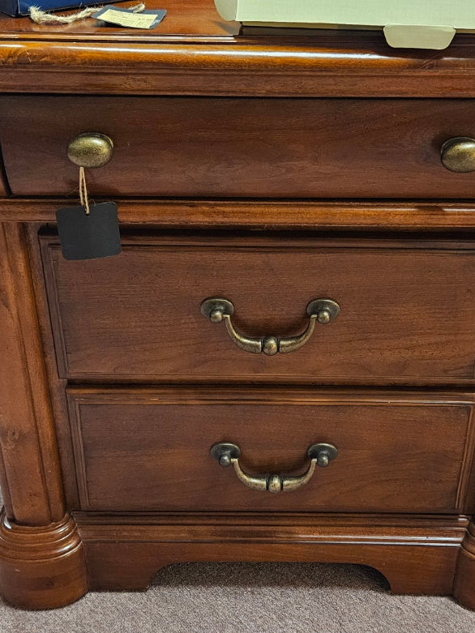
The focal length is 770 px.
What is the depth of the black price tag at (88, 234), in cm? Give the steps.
Edges: (58, 235), (118, 227)
Actual size ≈ 5.6 cm
Size in pixels = √((118 - 58)² + (235 - 227)²) = 61 px
Depth = focal length · actual size / size in pixels = 770 · 5.6 / 61 = 70.7 cm
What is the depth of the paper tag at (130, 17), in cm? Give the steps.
Edges: (94, 16), (162, 19)
Actual size ≈ 6.0 cm
Size in pixels = √((162 - 94)² + (19 - 16)²) = 68 px
Depth = focal length · actual size / size in pixels = 770 · 6.0 / 68 = 67.9 cm
